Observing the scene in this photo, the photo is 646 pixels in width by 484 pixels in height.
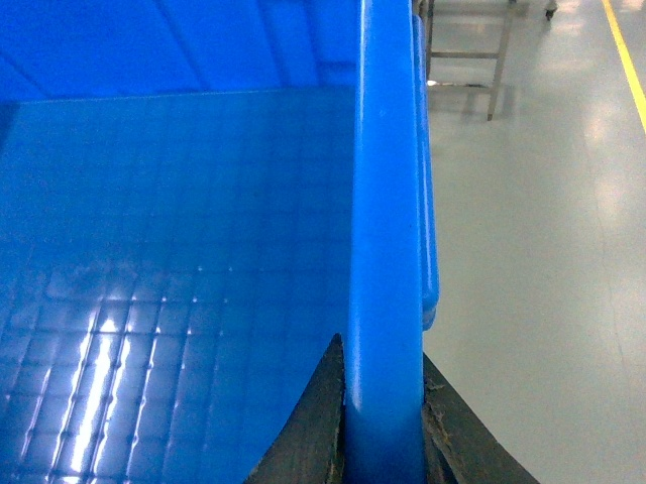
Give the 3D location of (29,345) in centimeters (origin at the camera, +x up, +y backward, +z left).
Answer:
(-6.3, -26.3, 19.5)

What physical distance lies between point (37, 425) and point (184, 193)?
17.0 centimetres

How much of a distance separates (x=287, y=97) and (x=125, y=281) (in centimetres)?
17.4

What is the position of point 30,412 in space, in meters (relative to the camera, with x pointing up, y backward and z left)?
(-0.101, -0.248, 0.183)

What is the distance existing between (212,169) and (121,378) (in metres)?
0.151

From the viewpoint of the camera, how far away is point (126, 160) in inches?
11.92

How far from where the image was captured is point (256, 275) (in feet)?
0.860

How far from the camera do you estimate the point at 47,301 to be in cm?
27.3

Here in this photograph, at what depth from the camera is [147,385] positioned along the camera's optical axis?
245mm

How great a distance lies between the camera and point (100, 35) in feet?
1.007

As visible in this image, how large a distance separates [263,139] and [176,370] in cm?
16.8

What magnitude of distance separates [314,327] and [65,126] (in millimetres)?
258

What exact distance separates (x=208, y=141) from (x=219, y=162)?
0.020 meters

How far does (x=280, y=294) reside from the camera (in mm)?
256

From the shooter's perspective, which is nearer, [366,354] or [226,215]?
[366,354]

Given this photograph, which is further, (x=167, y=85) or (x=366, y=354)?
(x=167, y=85)

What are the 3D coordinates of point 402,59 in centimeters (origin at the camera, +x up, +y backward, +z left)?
(5.2, -11.0, -2.0)

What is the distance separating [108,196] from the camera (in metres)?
0.296

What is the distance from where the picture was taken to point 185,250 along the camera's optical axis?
0.902ft

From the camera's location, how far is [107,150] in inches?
12.07

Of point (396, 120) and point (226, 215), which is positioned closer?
point (396, 120)
